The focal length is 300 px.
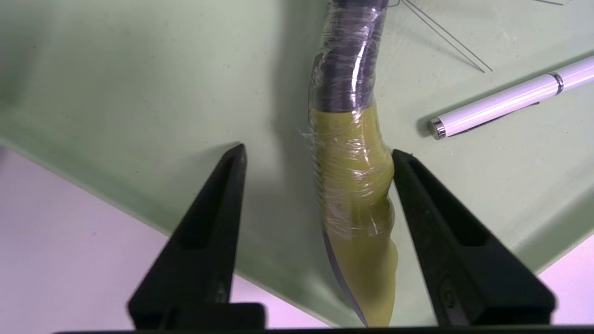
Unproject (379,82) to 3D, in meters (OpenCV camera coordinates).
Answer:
(0.032, -0.033, 0.115)

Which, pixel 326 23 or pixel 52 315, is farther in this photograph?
pixel 52 315

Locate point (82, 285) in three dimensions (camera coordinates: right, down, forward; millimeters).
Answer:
(-111, 60, 153)

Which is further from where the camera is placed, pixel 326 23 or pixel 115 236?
pixel 115 236

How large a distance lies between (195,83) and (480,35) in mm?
108

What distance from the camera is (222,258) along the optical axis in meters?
0.086

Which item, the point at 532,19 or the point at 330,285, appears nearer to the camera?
the point at 532,19

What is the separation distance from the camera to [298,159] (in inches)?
4.99

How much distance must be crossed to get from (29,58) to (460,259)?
15.8 cm

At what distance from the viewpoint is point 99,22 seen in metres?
0.104

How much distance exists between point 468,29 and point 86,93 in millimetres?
145

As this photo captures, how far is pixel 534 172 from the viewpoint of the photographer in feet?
0.433

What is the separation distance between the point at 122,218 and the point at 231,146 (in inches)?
2.56

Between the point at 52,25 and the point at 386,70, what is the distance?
0.121 metres

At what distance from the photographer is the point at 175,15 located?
10.4 cm

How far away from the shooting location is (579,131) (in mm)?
125

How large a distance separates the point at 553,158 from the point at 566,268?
71 mm

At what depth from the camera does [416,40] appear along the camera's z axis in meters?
0.109

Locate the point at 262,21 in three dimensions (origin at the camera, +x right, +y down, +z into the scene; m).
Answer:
(-0.012, -0.052, 0.106)

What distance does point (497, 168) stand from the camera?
131 mm

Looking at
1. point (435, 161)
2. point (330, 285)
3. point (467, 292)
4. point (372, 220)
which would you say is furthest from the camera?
point (330, 285)

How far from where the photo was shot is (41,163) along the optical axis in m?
0.113

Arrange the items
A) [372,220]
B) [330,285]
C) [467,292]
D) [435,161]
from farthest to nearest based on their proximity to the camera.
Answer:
[330,285], [435,161], [372,220], [467,292]
